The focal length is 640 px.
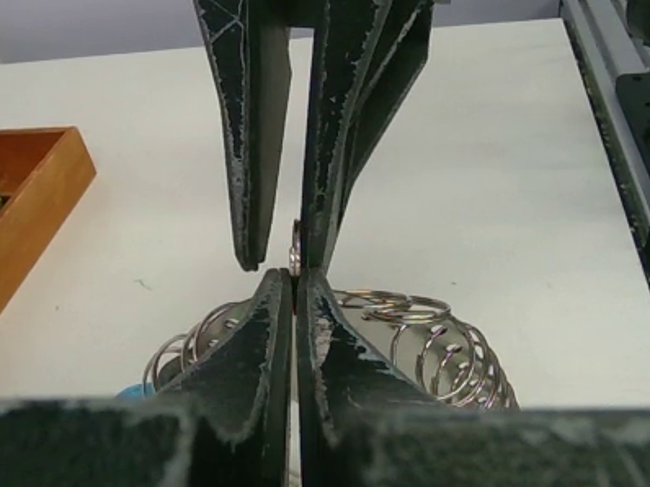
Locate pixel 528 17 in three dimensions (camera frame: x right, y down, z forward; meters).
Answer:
(0.227, -0.252, 0.699)

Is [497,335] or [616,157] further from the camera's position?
[616,157]

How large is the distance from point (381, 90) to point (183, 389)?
0.115 meters

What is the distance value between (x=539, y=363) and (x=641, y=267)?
0.314 feet

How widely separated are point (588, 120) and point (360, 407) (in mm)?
472

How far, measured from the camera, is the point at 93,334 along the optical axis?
0.395 m

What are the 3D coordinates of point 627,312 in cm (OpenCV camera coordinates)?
(16.4, 3.7, 35.2)

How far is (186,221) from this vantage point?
46.6cm

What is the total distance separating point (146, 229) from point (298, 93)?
207 mm

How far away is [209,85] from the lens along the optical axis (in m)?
0.623

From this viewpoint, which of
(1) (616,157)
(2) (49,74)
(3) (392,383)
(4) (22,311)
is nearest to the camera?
(3) (392,383)

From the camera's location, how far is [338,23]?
0.129 meters

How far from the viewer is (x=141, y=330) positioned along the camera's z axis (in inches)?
15.40

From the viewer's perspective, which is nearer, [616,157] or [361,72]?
[361,72]

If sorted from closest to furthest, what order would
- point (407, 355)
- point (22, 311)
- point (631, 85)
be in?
point (407, 355)
point (22, 311)
point (631, 85)

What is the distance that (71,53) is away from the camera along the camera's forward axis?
31.26 inches

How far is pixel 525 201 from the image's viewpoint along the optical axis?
0.429 m

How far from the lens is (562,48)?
0.578 m

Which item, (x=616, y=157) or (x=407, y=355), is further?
(x=616, y=157)

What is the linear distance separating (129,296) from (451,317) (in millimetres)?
205

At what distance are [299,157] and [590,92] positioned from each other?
0.821 feet

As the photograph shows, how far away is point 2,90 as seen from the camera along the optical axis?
0.692 m

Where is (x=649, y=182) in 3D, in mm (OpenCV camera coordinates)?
(212, -40, 419)
